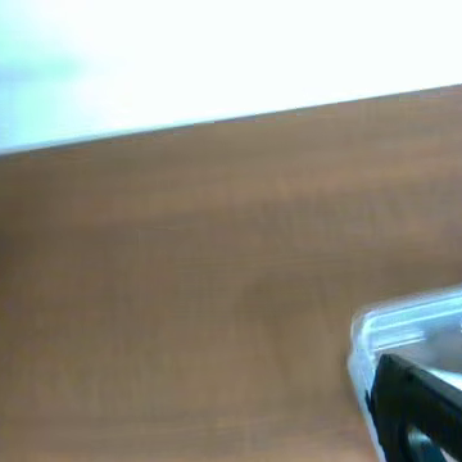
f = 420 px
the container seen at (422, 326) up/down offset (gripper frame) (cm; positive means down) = 18.6
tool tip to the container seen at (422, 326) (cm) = 39.2
